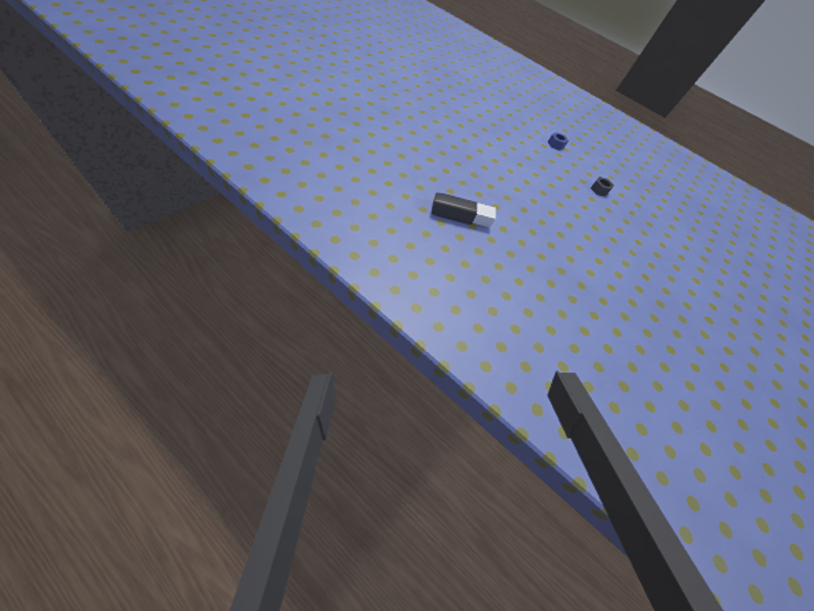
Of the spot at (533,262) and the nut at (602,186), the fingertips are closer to the spot at (533,262).
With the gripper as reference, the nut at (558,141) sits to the right.
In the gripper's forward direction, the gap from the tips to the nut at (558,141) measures 13.1 inches.
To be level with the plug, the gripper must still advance 7.0 inches.
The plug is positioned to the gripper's right.
